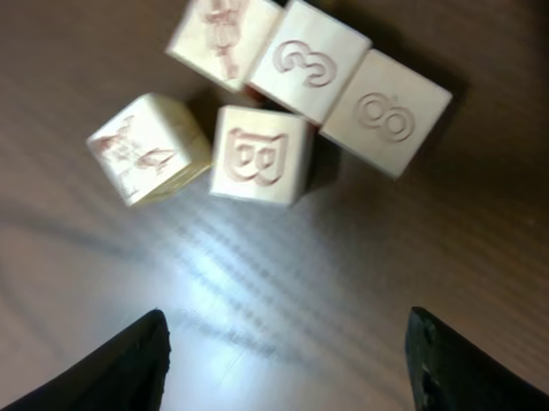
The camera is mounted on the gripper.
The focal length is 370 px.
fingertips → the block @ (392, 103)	3.1 in
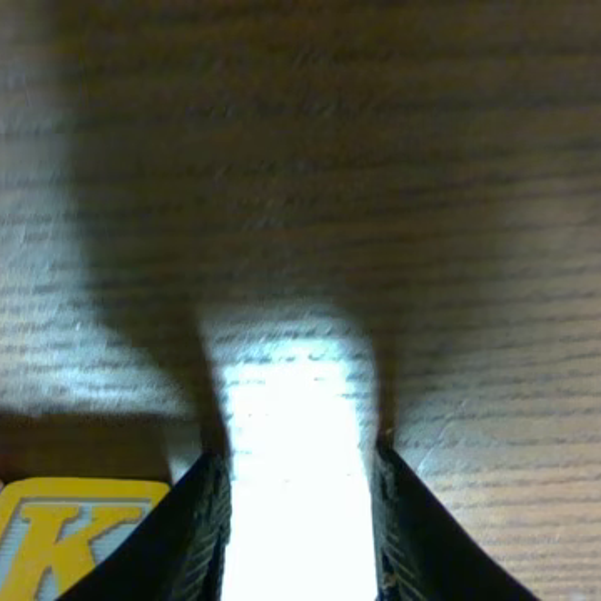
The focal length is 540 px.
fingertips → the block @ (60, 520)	1.5 in
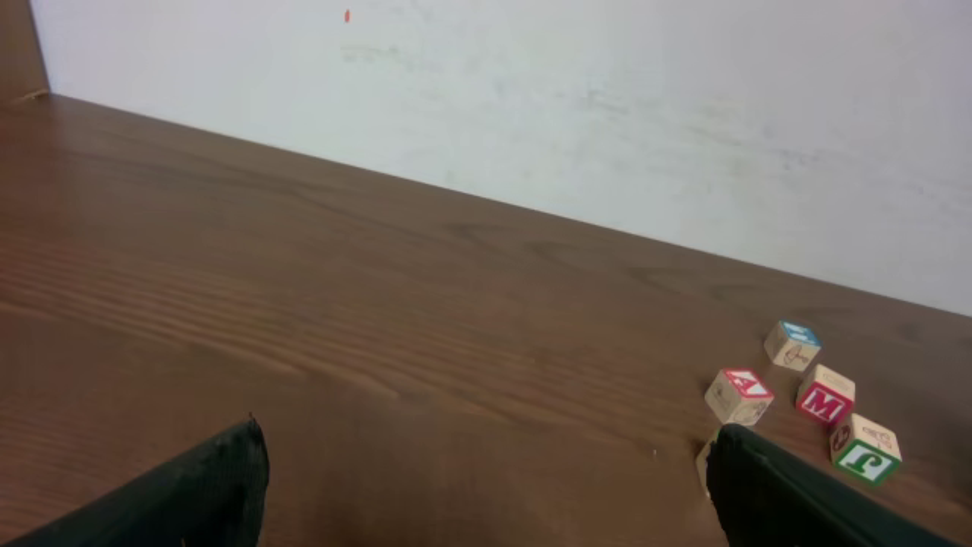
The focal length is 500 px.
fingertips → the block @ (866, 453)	14.4 in
